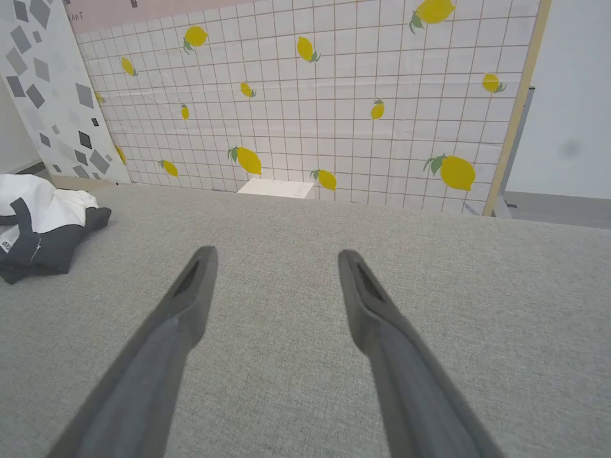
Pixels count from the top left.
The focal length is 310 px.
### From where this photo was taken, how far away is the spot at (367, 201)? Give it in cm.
94.3

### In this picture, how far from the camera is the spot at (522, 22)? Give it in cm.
64.5

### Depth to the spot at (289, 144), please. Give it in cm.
93.5

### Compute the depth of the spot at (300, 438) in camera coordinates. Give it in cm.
17.9

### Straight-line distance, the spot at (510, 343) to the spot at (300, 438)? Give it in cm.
15.4

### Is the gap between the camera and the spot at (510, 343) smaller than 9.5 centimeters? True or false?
false

